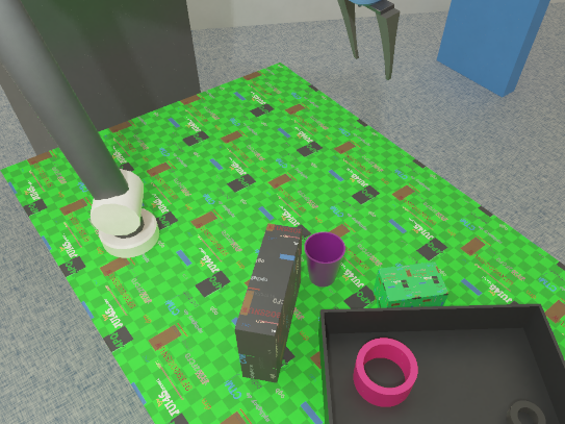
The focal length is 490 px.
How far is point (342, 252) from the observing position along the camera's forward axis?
0.874m

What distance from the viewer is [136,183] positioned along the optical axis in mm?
943

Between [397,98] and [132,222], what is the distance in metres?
2.238

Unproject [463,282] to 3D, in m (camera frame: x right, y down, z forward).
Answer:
(0.354, 0.138, 0.922)

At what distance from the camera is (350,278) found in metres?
0.932

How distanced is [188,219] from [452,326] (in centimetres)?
57.3

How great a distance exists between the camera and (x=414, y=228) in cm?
102.1

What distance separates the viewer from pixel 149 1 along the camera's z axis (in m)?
1.433

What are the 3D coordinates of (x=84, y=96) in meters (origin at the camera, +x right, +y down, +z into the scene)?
(-0.570, -0.331, 1.475)

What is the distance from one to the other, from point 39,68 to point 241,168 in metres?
0.517

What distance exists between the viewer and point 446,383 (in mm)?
776

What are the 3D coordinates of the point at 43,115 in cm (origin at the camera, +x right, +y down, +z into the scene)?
(-35.4, -14.2, 75.8)

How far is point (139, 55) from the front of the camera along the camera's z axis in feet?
4.944

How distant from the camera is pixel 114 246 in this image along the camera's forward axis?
952mm

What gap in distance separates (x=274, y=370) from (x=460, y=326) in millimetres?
345

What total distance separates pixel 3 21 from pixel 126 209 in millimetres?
340

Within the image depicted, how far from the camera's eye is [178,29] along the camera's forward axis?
5.034 feet
